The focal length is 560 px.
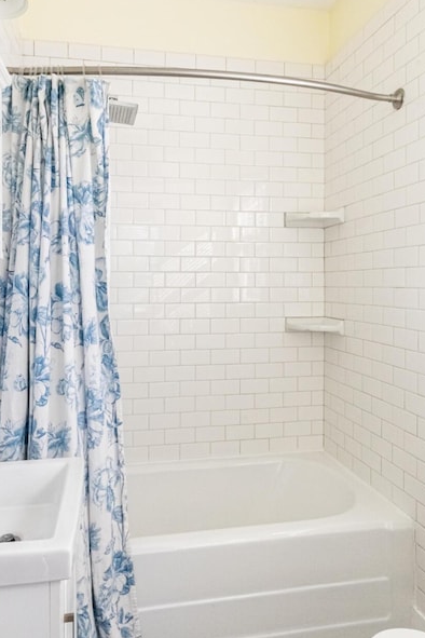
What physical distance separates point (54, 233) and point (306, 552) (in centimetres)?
145

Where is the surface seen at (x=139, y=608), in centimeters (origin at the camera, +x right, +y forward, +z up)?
(-25, 198, -99)

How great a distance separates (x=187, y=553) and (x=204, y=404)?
995mm

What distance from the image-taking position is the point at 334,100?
110 inches

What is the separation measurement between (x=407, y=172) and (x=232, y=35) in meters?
1.29

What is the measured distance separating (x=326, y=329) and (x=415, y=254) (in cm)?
79

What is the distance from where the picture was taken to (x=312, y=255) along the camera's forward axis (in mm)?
2995

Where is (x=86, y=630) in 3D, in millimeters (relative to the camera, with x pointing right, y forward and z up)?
(-394, 1830, -983)

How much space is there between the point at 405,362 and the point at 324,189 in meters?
1.19

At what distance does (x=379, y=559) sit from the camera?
7.00 ft

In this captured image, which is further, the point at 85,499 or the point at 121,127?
the point at 121,127

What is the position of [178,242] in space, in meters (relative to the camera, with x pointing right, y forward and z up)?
(-0.17, 2.84, 0.39)

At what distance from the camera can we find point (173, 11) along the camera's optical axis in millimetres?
2741

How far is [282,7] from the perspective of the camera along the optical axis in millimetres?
2830

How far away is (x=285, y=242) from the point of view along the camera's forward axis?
2.96 meters

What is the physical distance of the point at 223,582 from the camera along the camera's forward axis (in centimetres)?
202

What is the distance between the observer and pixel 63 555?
45.4 inches

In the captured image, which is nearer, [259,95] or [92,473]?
[92,473]

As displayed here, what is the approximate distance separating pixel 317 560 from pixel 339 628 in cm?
27

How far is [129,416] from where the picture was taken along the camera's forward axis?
2.85 metres

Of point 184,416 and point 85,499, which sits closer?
point 85,499
